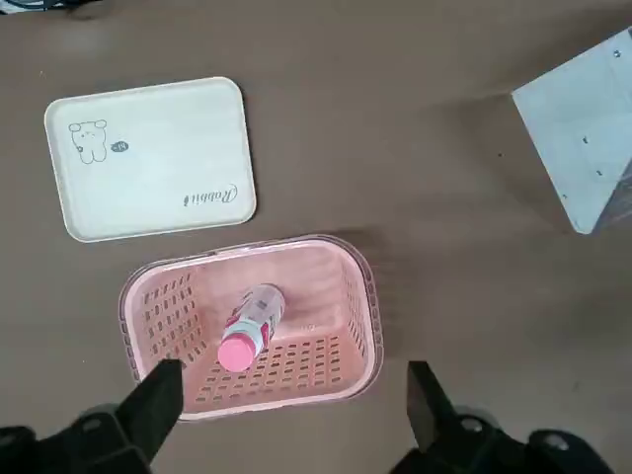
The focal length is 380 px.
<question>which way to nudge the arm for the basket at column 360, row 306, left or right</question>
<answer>Relative to the gripper, the basket at column 360, row 306 is on the right.</answer>
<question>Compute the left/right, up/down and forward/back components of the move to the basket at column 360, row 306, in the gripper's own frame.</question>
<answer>The hand-frame displacement from the fingertips to the basket at column 360, row 306 is 53 mm right, 59 mm down and 282 mm forward.</answer>
